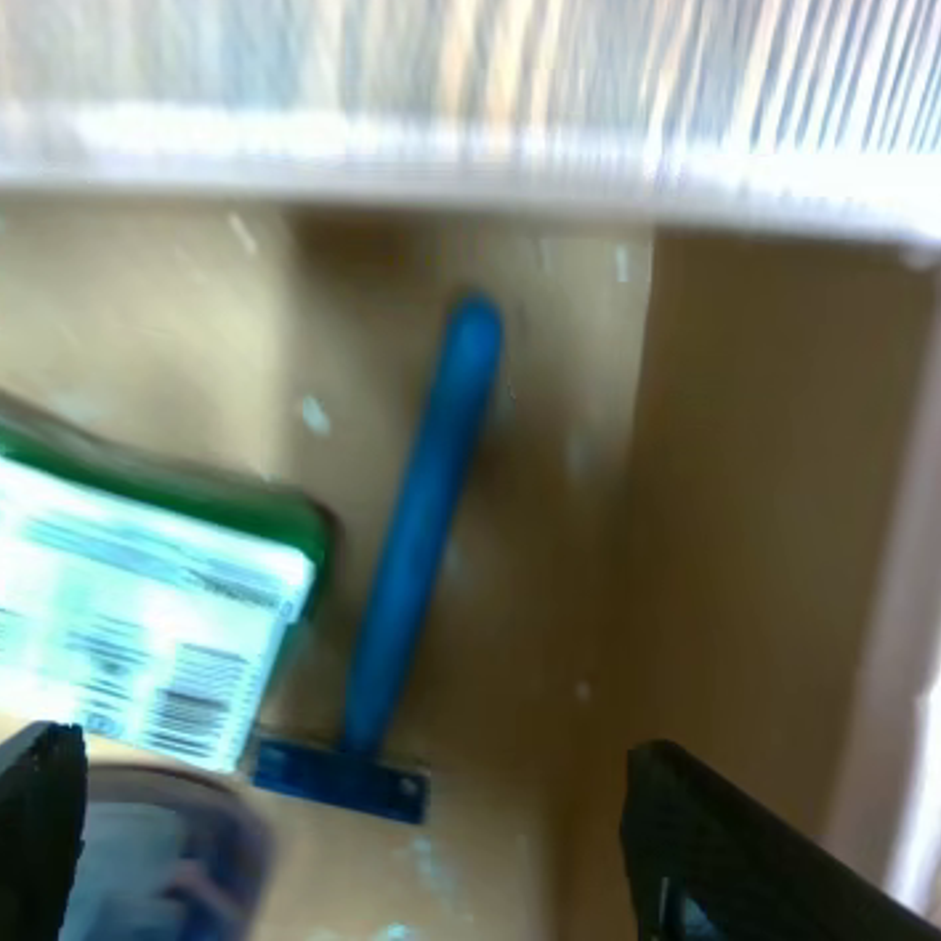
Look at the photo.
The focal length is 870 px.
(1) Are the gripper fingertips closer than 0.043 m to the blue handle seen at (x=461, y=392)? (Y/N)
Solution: N
